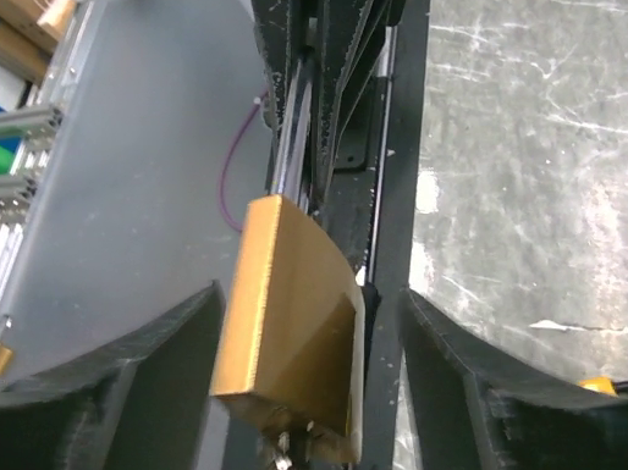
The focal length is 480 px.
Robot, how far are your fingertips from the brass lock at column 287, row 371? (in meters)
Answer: The brass lock at column 287, row 371 is 0.057 m away.
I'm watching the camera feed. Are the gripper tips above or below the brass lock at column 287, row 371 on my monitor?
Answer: In the image, the gripper tips are above the brass lock at column 287, row 371.
